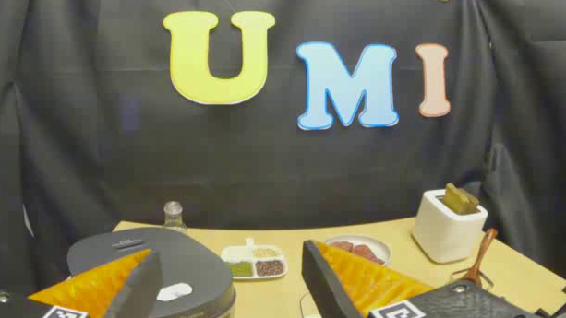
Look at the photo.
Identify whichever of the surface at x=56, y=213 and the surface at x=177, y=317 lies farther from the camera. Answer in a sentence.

The surface at x=56, y=213, it's more distant.

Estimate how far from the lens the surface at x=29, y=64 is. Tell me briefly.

64.9 centimetres, roughly.

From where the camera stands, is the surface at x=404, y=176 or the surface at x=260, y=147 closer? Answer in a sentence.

The surface at x=260, y=147 is nearer the lens.

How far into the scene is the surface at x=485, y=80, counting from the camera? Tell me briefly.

Maybe 100.9 centimetres.

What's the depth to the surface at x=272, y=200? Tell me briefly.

Close to 97.5 centimetres.

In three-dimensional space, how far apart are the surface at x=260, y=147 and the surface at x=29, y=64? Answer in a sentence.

The distance is about 85.3 centimetres.

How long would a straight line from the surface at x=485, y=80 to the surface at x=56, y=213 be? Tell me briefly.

About 175.9 centimetres.

